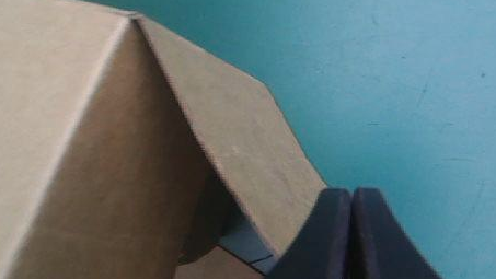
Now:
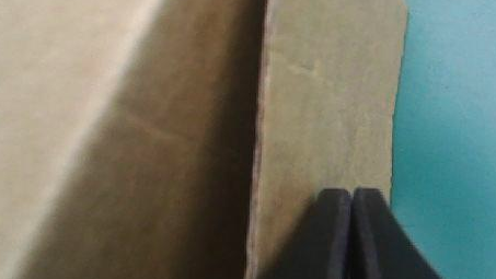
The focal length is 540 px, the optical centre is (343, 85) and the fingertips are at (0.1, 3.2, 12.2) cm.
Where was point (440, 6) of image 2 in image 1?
[289, 80]
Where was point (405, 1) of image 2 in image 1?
[262, 82]
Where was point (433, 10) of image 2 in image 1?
[283, 84]
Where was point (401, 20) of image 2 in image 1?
[267, 95]
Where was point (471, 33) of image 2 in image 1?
[313, 99]
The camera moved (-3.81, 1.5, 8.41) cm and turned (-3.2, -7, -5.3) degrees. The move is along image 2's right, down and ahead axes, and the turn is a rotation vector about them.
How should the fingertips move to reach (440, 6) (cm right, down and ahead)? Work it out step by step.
In image 1: (289, 80)
Lens distortion: small
Corrected for the turn = (289, 80) rotated by (3.2, 7, 5.3) degrees = (357, 48)
Shift in x = 357 - 440 = -83 px
Pixels from centre = 357 - 343 = 14 px
Depth = (focal length · move right - pixels from centre · move ahead) / shift = (540 · (-3.81) - 14 · 8.41) / (-83) = (-2057.4 - 117.74) / (-83) = -2175.14 / (-83) = 26.2 cm
Right of the camera = (x - centre x) · depth / focal length = (440 - 343) · 26.2 / 540 = 4.7 cm
Down from the camera = (y - centre y) · depth / focal length = (6 - 85) · 26.2 / 540 = -3.8 cm
Offset = (right, down, depth) - fingertips = (4.7, -3.8, 26.2) - (0.1, 3.2, 12.2) = (4.6, -7.0, 14.0) cm
Between the fingers? no
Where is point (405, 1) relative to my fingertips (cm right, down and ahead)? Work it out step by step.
In image 1: (262, 82)
Lens distortion: small
Corrected for the turn = (262, 82) rotated by (3.2, 7, 5.3) degrees = (330, 48)
Shift in x = 330 - 405 = -75 px
Pixels from centre = 330 - 343 = -13 px
Depth = (focal length · move right - pixels from centre · move ahead) / shift = (540 · (-3.81) - (-13) · 8.41) / (-75) = (-2057.4 - (-109.33)) / (-75) = -1948.07 / (-75) = 26.0 cm
Right of the camera = (x - centre x) · depth / focal length = (405 - 343) · 26.0 / 540 = 3.0 cm
Down from the camera = (y - centre y) · depth / focal length = (1 - 85) · 26.0 / 540 = -4.0 cm
Offset = (right, down, depth) - fingertips = (3.0, -4.0, 26.0) - (0.1, 3.2, 12.2) = (2.9, -7.2, 13.8) cm
Between the fingers? no
